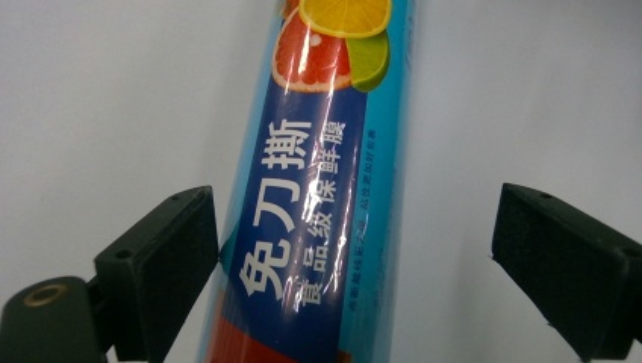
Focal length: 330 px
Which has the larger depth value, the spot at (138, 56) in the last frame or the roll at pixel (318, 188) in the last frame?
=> spot at (138, 56) in the last frame
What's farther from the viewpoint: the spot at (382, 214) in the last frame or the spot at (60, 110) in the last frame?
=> spot at (60, 110) in the last frame
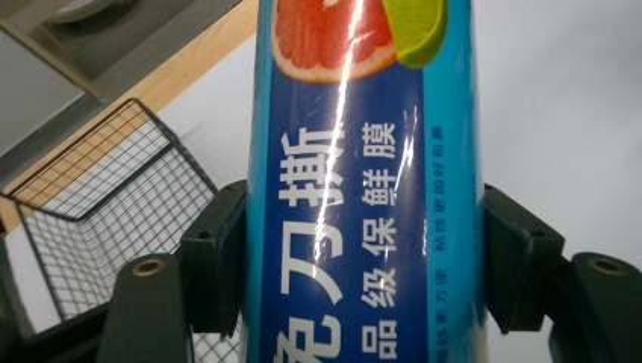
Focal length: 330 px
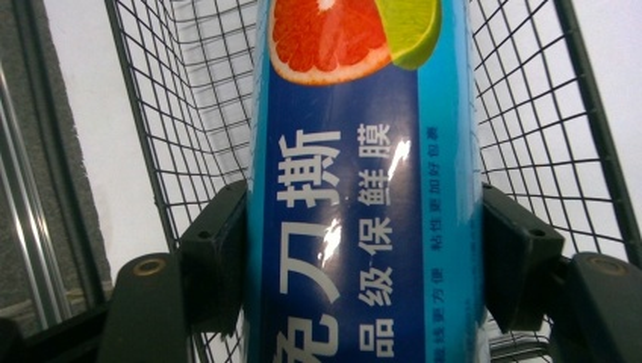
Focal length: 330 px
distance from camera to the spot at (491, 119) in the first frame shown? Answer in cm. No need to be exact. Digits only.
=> 16
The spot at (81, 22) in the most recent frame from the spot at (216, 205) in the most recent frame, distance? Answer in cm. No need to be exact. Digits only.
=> 20
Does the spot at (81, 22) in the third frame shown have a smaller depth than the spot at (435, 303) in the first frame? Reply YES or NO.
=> NO
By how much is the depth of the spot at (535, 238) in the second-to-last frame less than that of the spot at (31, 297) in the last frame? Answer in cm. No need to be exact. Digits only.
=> 91
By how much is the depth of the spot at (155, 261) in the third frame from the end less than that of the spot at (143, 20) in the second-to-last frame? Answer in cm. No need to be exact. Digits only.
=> 133
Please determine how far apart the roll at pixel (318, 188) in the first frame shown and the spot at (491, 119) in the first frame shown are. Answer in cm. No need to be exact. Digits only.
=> 11
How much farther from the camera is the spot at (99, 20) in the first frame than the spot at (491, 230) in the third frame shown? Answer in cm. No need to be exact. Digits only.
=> 10
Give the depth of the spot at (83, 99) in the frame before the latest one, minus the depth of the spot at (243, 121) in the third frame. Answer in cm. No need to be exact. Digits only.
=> 110
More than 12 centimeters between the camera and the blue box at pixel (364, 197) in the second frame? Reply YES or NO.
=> NO
